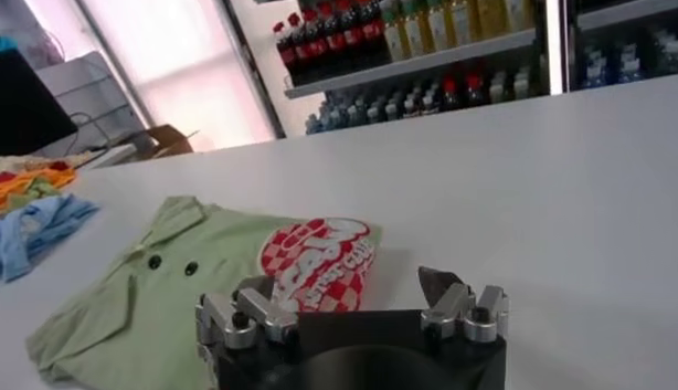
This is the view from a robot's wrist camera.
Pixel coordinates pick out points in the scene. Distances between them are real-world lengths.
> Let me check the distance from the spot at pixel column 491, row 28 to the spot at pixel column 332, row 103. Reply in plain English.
Straight-line distance, the spot at pixel column 491, row 28 to the spot at pixel column 332, row 103: 29.5 in.
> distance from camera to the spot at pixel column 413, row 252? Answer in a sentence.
The photo places the spot at pixel column 413, row 252 at a depth of 12.1 in.
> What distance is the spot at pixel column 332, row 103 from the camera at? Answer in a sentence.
The camera sees the spot at pixel column 332, row 103 at a depth of 64.6 in.
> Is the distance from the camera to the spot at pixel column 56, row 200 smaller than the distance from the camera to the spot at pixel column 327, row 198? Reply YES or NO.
NO
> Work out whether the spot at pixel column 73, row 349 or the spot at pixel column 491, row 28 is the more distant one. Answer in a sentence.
Checking the spot at pixel column 73, row 349 against the spot at pixel column 491, row 28, the farther from the camera turns out to be the spot at pixel column 491, row 28.
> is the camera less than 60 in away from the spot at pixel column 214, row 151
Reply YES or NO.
YES
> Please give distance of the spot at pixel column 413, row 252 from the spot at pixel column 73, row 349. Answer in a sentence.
As the crow flies, the spot at pixel column 413, row 252 to the spot at pixel column 73, row 349 is 12.1 in.
